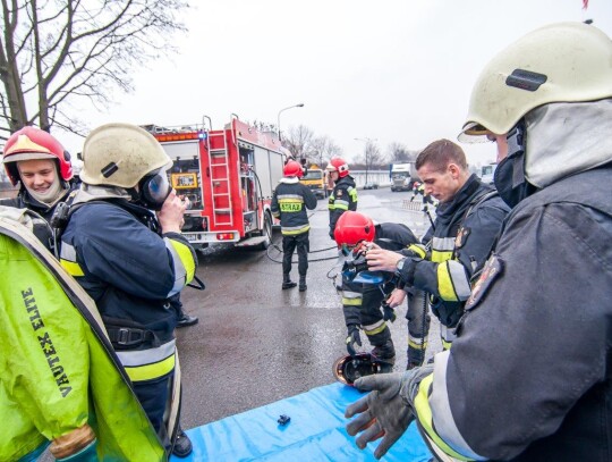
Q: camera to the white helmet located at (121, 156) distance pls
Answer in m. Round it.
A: Approx. 1.40 m
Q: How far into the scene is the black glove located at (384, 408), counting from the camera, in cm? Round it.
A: Approx. 106 cm
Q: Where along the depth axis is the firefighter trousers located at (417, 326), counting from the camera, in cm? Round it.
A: Approx. 261 cm
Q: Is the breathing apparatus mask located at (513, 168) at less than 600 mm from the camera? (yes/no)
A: No
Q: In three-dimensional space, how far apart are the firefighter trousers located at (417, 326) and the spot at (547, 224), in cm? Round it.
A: Approx. 198 cm
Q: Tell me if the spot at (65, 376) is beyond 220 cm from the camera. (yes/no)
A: No
